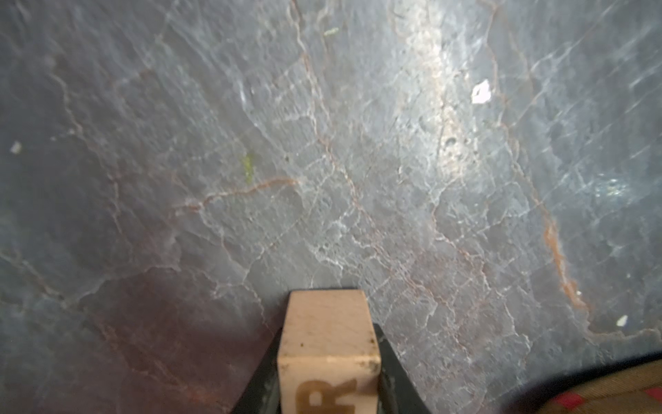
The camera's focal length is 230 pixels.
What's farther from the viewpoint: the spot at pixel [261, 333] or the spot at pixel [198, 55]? That would be the spot at pixel [261, 333].
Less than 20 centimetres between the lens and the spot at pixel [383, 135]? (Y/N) Y.
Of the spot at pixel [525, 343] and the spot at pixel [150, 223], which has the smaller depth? Should be the spot at pixel [150, 223].
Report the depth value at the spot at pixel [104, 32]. Close to 6 centimetres.
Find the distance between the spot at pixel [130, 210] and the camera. It's 8 centimetres away.
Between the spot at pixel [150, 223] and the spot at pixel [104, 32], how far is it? Looks like 5 centimetres.
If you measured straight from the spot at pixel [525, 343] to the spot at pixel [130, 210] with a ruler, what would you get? They're about 18 centimetres apart.
